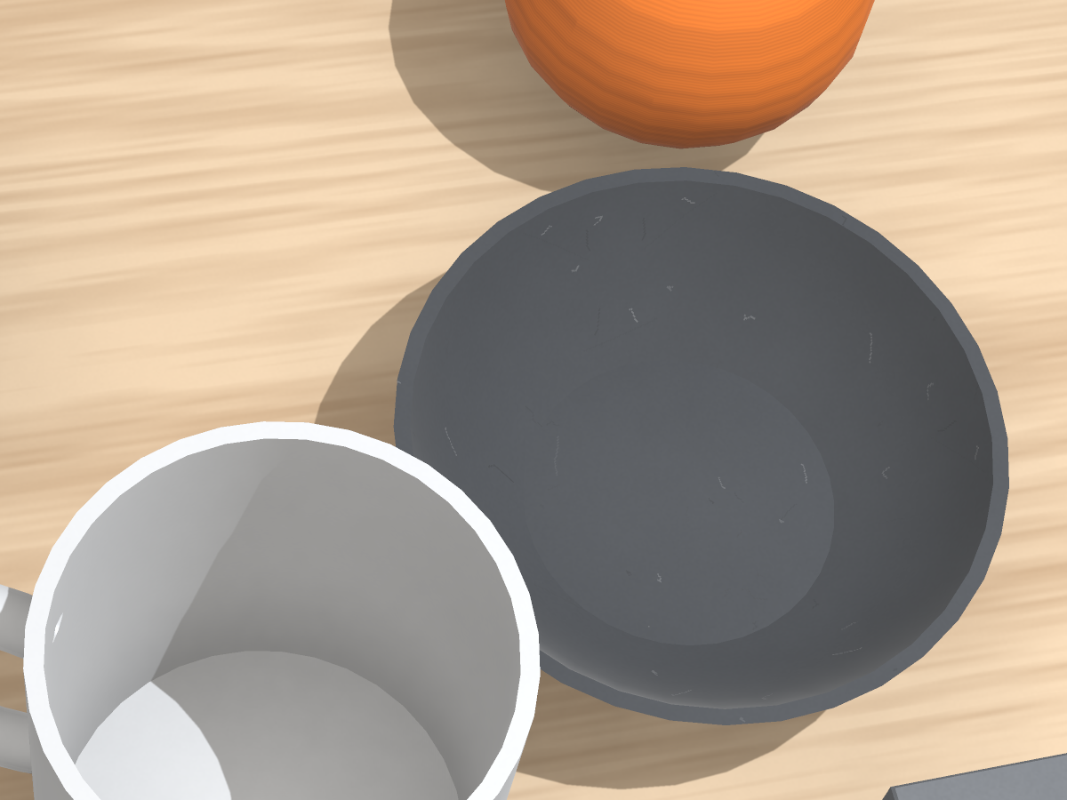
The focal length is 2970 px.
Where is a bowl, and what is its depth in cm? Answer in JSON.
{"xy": [712, 440], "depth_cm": 57.2}
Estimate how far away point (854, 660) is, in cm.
53.5
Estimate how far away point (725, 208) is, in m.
0.57
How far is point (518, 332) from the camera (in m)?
0.57
